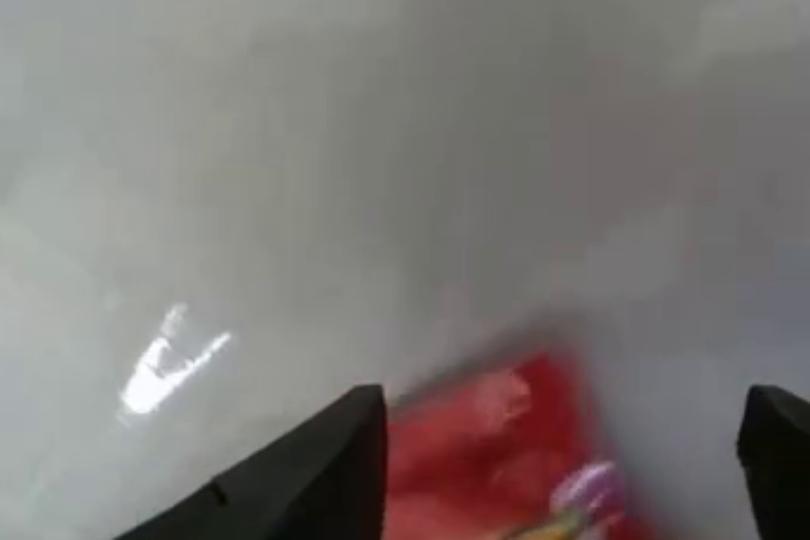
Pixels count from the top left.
jaw tip to the single red wrapped candy @ (x=513, y=538) distance ... 4.1 centimeters
